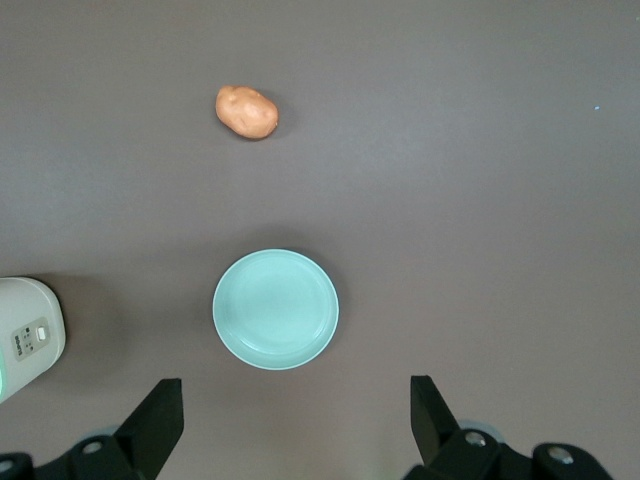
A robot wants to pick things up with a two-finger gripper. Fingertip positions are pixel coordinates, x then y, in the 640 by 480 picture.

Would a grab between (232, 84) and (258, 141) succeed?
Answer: Yes

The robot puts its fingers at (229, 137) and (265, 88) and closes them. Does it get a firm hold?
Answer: Yes

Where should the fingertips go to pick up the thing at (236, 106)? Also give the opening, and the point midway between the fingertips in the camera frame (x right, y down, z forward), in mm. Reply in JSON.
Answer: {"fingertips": [[232, 138], [262, 88]], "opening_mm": 85, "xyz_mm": [-113, -187, 566]}

